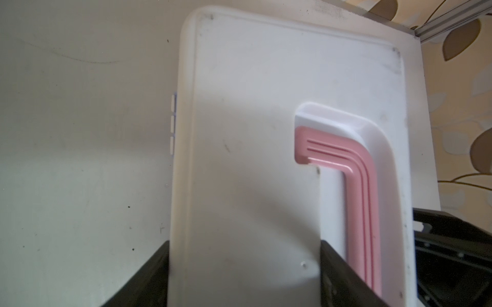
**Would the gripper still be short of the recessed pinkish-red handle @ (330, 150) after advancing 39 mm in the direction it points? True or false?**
False

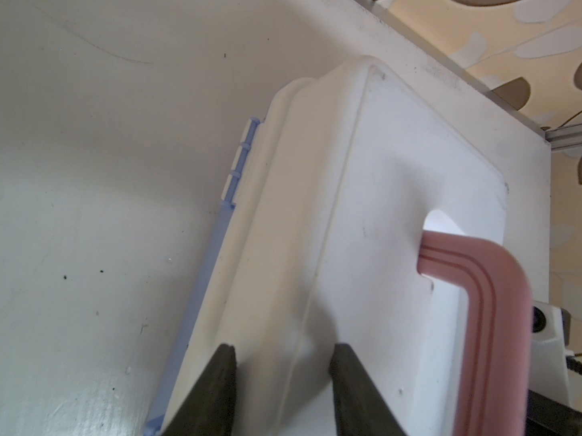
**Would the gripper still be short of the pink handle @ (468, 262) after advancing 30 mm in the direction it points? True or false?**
False

